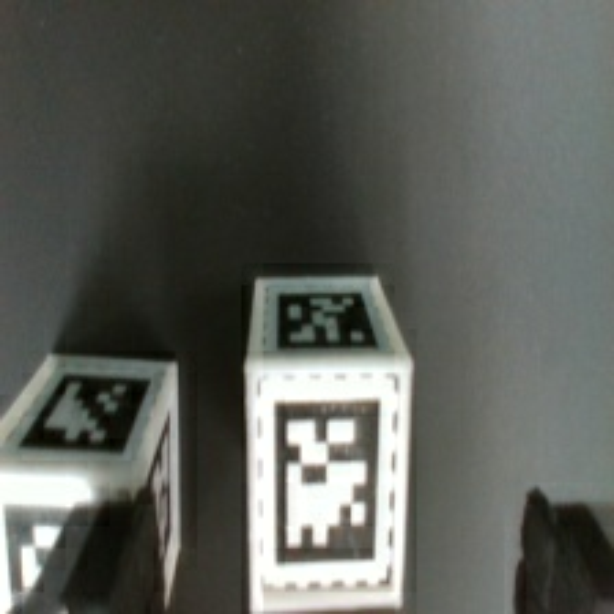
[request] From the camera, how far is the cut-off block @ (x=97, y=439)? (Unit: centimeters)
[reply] 8.0 cm.
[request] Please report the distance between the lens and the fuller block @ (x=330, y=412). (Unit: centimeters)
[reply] 8.0 cm.
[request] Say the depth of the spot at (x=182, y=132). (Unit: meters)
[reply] 0.098 m.
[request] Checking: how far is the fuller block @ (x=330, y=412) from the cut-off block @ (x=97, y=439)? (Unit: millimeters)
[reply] 43 mm.
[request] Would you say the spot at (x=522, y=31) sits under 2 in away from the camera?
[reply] No.
